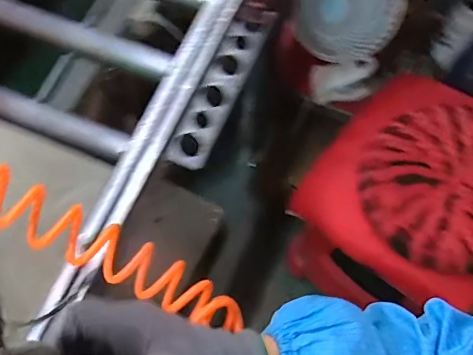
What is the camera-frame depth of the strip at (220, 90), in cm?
67.3
